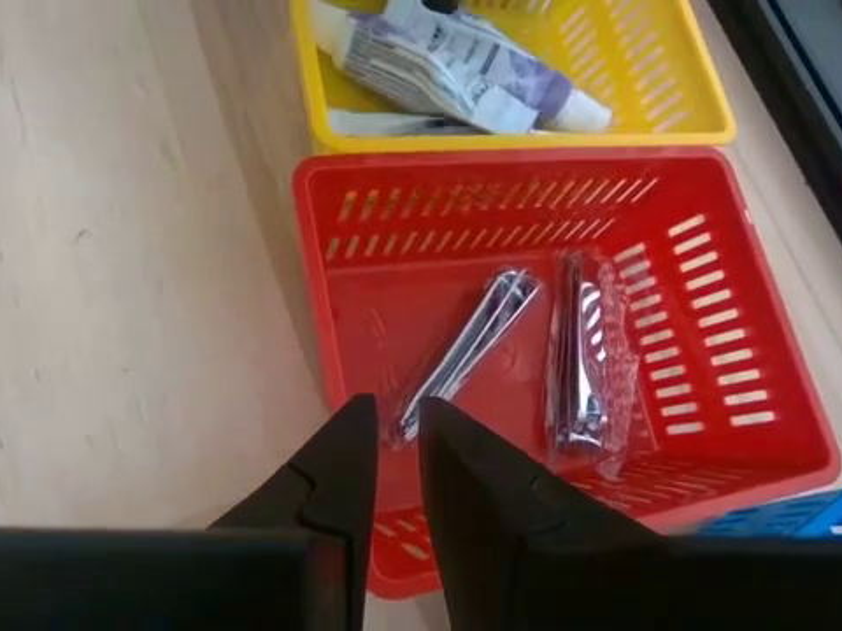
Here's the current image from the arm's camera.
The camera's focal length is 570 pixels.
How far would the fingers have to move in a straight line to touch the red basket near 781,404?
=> ~14.3 centimetres
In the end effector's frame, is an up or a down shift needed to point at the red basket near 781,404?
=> down
